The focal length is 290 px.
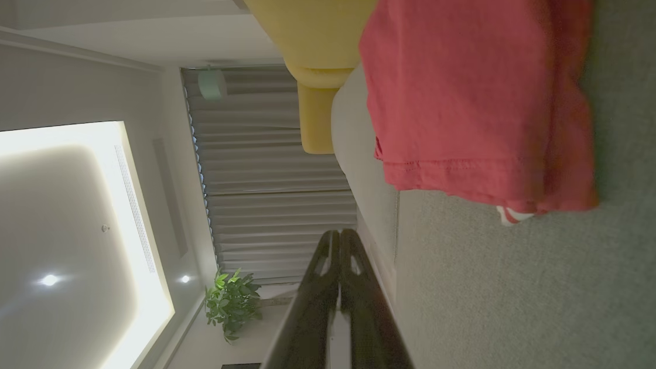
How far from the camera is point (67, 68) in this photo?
7.472ft

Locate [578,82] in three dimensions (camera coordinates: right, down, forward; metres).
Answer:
(0.107, -0.044, 0.121)

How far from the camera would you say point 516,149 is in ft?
0.38

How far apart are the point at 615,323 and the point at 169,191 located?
163.54 inches

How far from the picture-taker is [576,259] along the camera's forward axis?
0.12m

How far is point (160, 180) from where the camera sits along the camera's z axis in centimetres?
349.3

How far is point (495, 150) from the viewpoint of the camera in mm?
126

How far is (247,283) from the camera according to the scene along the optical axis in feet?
11.23

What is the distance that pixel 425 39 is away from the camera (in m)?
0.16

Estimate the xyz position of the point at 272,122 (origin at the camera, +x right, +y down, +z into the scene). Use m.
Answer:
(-0.692, -0.769, 3.716)

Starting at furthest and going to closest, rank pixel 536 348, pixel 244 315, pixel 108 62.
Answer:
pixel 244 315
pixel 108 62
pixel 536 348

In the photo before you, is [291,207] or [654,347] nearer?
[654,347]

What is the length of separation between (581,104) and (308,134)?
111.54 inches

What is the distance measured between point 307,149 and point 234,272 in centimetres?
233.5

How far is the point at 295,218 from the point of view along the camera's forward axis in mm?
4031

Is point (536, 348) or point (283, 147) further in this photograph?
point (283, 147)

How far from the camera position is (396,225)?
0.61 m

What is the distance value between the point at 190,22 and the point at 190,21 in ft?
0.08

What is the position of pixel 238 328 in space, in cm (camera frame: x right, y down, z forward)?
(-109.2, 174.8, 335.7)

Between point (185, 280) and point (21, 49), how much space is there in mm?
2921

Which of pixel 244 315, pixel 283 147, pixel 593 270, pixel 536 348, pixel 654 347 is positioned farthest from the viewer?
pixel 283 147

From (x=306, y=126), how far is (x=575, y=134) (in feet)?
9.25

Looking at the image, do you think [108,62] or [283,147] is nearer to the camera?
[108,62]
